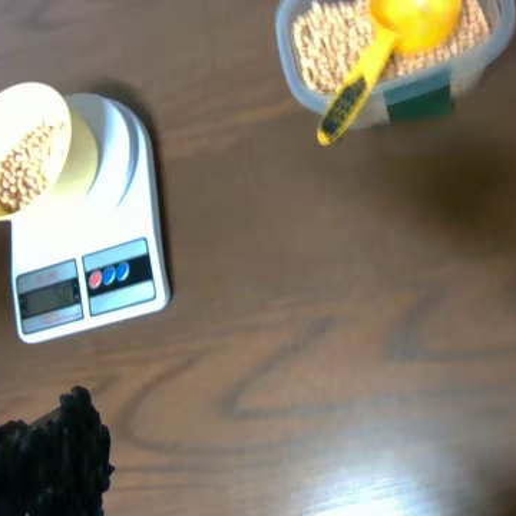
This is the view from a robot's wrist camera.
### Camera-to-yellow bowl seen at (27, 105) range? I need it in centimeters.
~39.7 centimeters

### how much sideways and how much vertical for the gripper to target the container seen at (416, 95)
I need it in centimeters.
right: 6.1 centimeters and up: 4.0 centimeters

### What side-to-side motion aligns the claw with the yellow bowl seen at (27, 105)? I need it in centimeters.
left: 25.5 centimeters

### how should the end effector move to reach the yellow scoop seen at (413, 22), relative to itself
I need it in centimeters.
right: 6.2 centimeters, up: 8.5 centimeters and forward: 29.0 centimeters

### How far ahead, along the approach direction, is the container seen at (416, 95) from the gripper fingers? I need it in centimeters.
~25.2 centimeters

